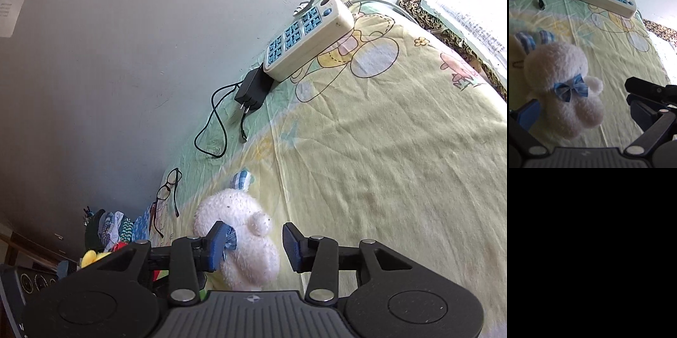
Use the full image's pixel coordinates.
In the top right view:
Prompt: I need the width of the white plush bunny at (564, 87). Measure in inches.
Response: 3.0 inches

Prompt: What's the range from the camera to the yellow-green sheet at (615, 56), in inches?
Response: 12.7 inches

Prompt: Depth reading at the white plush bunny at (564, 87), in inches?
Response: 7.3 inches

